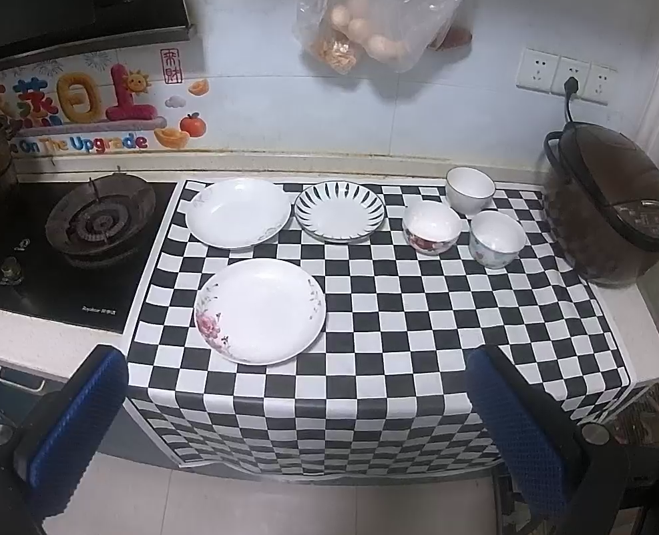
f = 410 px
**Question:** What's the depth to the point at [469, 328]? Tell me briefly.
**Answer:** Close to 63.4 centimeters.

**Question:** Check if the point at [108, 91] is closer to camera than the point at [603, 368].
**Answer:** Nope.

**Question:** The point at [29, 10] is how far from the camera? Tell me briefly.
**Answer:** Roughly 40.2 centimeters.

**Question:** How far does the camera sit from the point at [447, 9]? Tell me briefly.
**Answer:** Close to 54.8 centimeters.

**Question:** In this picture, how far from the camera is the point at [486, 484]? Tell me briefly.
**Answer:** About 112.4 centimeters.

**Question:** is the camera less than 80 centimeters away from the point at [344, 380]
**Answer:** Yep.

